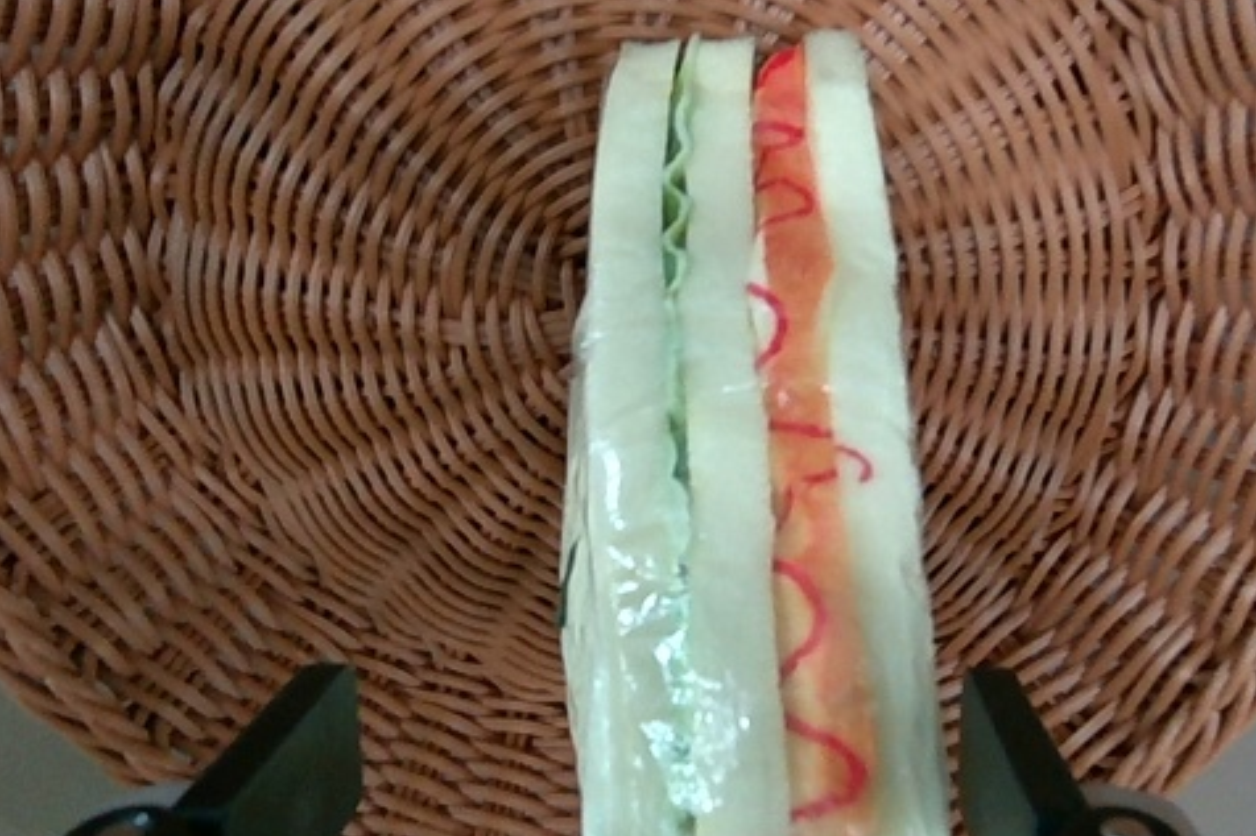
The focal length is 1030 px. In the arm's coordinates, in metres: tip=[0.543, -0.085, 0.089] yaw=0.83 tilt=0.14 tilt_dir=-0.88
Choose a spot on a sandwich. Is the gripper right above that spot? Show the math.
Sandwich: at (750, 505)
Going straight down, the gripper lands at: (667, 684)
Error right in the picture ≈ 0.014 m
Error up in the picture ≈ 0.035 m
Picture right, in the arm's axes = (cos(yaw), sin(yaw)) = (cos(0.83), sin(0.83)) = (0.675, 0.738)
Picture up, in the arm's axes = (-sin(yaw), cos(yaw)) = (-0.738, 0.675)
Move = error right · picture right + error up · picture up = 0.014 · (0.675, 0.738) + 0.035 · (-0.738, 0.675) = (-0.016, 0.034) m
Target = tip + move = (0.543, -0.085) + (-0.016, 0.034) = (0.527, -0.051) m
Length of the move = √((-0.016)² + 0.034²) = 0.038 m
Lined up (within 0.02 m)? 0.038 ≥ 0.02, so no
